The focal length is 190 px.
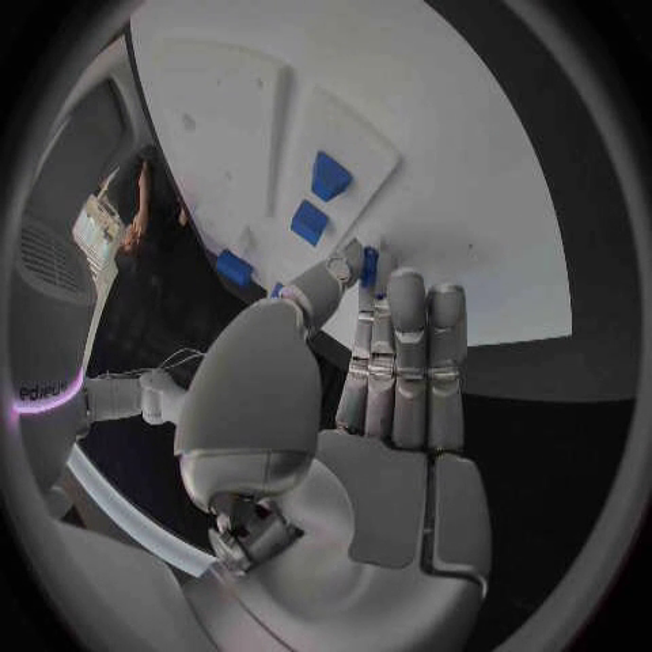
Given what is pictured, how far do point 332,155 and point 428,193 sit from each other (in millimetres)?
54

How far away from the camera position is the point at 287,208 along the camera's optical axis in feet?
0.453

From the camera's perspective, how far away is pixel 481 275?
0.309 feet

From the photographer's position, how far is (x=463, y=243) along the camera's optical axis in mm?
88

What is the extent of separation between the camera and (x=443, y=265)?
0.352 feet

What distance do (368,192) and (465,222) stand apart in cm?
5.6

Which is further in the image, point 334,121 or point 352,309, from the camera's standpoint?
point 352,309

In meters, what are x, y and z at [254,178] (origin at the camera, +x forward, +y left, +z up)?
(0.123, 0.058, 0.096)

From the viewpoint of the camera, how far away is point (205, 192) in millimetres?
165

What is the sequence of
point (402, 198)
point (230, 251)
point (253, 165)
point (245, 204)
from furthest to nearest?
point (230, 251) > point (245, 204) > point (253, 165) > point (402, 198)

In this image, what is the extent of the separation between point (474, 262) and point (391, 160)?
0.074m

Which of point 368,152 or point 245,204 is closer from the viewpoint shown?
point 368,152

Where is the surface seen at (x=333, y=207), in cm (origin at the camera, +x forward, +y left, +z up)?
(10.9, -0.5, 6.2)

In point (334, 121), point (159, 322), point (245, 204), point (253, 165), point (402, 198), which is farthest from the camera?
point (159, 322)

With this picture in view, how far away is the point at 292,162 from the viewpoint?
0.100 m

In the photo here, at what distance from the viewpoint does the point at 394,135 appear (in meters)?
0.066

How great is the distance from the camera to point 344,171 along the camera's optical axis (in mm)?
83

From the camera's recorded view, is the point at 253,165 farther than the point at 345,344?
No

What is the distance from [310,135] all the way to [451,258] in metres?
0.104

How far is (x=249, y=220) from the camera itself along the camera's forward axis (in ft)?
0.590

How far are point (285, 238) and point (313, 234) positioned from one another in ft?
0.238

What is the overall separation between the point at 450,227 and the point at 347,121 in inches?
2.86

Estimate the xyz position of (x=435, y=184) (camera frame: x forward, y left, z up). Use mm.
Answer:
(74, -56, 59)
